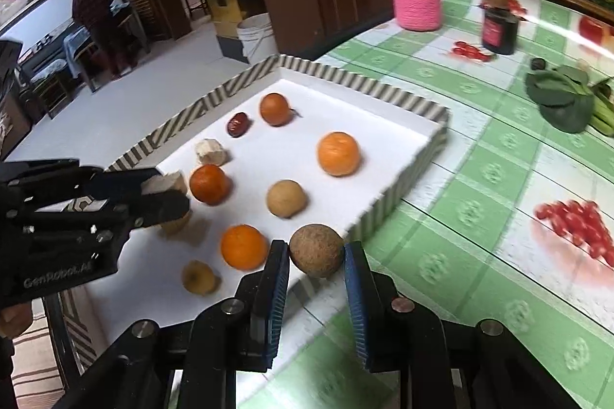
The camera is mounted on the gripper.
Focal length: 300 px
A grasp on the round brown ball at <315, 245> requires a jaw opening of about 2.2cm.
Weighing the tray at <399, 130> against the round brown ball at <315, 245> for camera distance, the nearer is the round brown ball.
